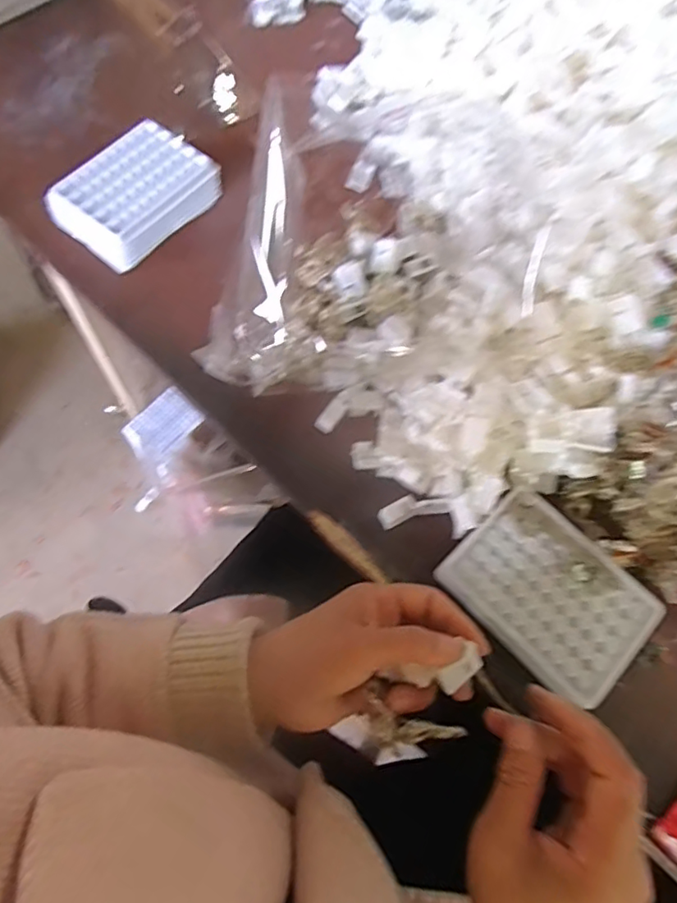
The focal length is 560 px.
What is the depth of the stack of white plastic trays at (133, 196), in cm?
52.8
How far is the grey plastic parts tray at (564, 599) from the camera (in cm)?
39.9
